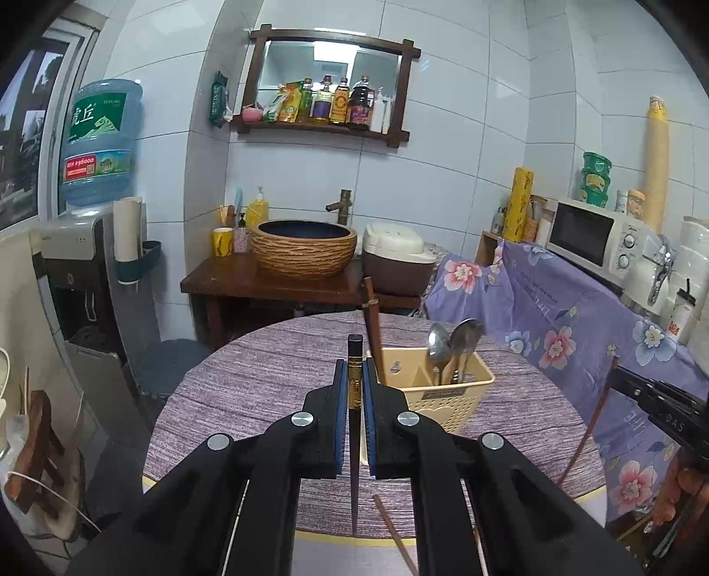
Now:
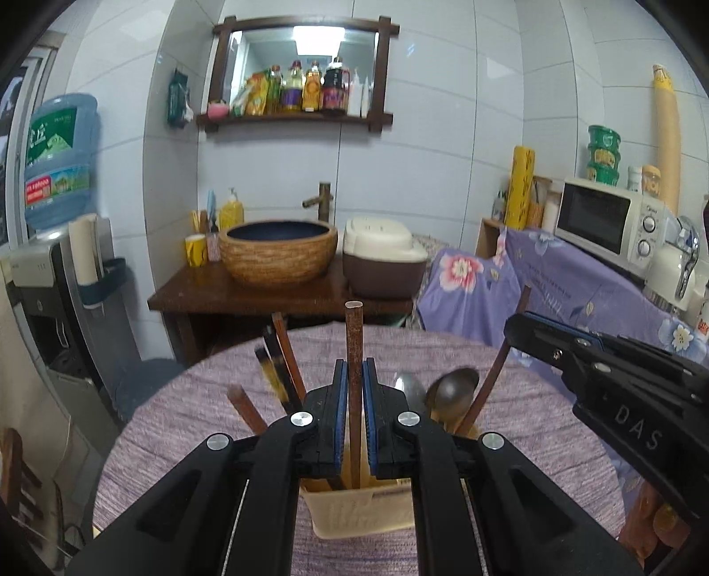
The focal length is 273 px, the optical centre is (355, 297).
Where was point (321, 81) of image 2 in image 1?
[349, 97]
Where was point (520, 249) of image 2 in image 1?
[514, 260]
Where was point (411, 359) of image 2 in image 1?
[423, 340]
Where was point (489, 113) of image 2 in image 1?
[495, 135]
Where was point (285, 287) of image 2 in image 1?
[311, 279]
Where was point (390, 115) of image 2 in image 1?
[407, 133]
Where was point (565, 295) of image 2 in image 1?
[552, 300]
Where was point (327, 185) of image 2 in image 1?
[348, 192]
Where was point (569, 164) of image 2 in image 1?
[563, 185]
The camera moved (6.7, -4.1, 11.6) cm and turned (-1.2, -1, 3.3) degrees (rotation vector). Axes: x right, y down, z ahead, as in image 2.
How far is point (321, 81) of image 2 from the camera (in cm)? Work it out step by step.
Same point in image 1: (349, 97)
Lens distortion: too large to triangulate
Estimated depth ≈ 76.1 cm
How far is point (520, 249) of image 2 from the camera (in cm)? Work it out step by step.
Same point in image 1: (514, 260)
Lens distortion: too large to triangulate
Estimated depth ≈ 91.0 cm
